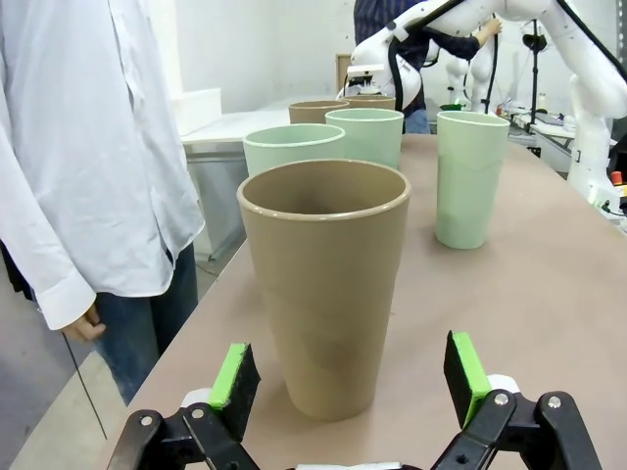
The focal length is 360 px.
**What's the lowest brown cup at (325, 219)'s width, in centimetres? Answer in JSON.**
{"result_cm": 6.9}

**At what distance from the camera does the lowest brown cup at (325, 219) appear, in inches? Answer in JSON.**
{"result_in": 5.4}

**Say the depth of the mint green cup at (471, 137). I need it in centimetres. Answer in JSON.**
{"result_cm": 34.1}

